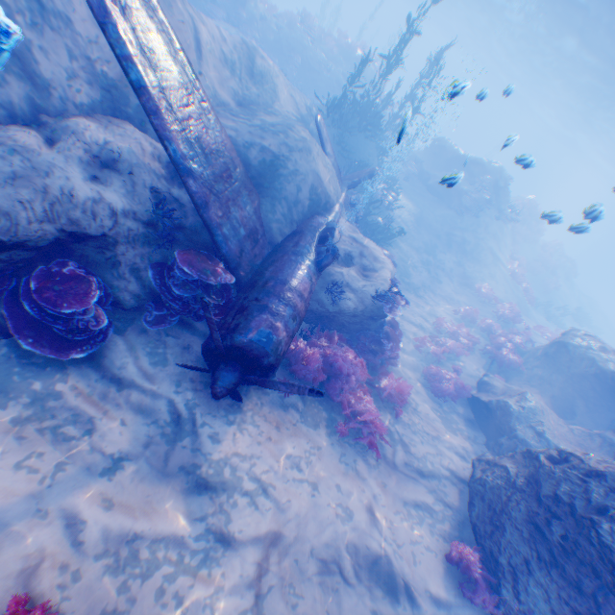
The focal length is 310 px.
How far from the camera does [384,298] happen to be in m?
9.55

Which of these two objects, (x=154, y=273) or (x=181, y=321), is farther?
(x=181, y=321)

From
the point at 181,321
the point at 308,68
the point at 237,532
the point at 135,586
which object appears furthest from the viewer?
the point at 308,68

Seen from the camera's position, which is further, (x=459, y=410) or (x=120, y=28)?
(x=459, y=410)

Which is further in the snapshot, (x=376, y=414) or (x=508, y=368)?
(x=508, y=368)

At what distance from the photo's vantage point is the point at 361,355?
9.09 m

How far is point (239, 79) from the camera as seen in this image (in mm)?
10219

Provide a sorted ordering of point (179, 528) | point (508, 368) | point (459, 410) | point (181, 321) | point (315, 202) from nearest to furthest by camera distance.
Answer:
point (179, 528), point (181, 321), point (315, 202), point (459, 410), point (508, 368)

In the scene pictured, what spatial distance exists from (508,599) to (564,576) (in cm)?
103

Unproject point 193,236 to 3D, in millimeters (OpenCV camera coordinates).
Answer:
(-2361, -1464, 6375)

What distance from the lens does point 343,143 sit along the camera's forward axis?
14.8 meters

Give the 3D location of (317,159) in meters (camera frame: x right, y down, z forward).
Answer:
(0.31, -4.52, 9.43)

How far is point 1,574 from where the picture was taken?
3191 millimetres

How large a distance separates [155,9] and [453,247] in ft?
62.2

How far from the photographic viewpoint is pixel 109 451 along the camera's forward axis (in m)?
4.45

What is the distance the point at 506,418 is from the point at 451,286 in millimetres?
10379

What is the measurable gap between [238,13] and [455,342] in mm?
22384

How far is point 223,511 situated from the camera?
188 inches

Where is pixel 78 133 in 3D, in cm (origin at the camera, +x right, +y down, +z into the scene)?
(-413, -315, 555)

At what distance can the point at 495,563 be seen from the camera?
579 cm

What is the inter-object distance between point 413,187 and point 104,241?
22.1 metres

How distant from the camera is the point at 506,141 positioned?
658cm

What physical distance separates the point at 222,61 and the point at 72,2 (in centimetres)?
465
